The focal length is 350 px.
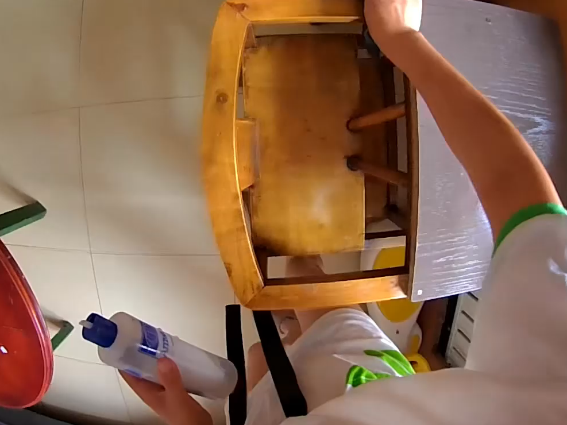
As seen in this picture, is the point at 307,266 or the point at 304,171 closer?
the point at 304,171

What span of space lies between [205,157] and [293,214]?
0.786ft

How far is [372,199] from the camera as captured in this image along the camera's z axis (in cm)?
90.1

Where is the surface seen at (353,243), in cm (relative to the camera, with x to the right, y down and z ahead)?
(13.9, 6.3, 68.8)

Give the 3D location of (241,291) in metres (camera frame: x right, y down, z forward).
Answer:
(-0.061, 0.118, 0.516)

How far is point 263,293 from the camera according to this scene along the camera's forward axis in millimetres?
521

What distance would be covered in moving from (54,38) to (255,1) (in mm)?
1199

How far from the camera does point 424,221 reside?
492 mm

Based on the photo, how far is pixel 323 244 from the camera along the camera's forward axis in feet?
2.26

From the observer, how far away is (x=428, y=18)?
439 mm

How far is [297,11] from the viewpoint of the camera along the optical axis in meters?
0.43

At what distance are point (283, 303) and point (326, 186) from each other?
23.8cm

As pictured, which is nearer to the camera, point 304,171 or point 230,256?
point 230,256

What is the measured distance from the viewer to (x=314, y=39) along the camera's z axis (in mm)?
590

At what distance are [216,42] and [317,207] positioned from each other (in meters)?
0.35

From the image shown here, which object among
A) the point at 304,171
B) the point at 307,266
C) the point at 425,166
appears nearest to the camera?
the point at 425,166

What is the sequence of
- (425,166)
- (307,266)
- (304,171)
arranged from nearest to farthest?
(425,166) → (304,171) → (307,266)

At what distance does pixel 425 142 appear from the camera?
46.2 centimetres

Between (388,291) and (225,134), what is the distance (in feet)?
1.12

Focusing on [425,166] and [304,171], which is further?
[304,171]

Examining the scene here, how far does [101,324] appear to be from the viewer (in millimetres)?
307

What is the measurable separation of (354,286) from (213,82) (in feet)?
1.17

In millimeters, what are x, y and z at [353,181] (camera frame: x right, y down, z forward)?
(131, -57, 657)
